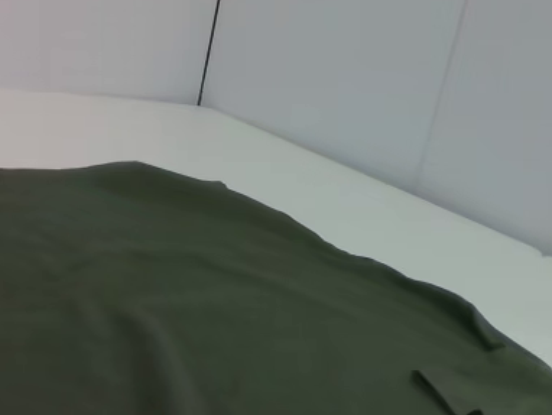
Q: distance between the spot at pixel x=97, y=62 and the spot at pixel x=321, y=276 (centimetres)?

Roughly 61.3 cm

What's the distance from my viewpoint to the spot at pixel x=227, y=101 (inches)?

Roughly 50.5 in

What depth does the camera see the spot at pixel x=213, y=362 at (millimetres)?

Roughly 481 mm

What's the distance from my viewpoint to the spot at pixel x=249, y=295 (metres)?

Roughly 0.595 m

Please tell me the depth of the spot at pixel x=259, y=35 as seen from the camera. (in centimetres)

Roughly 123.7 cm

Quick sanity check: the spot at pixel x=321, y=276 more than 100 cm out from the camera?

Nope

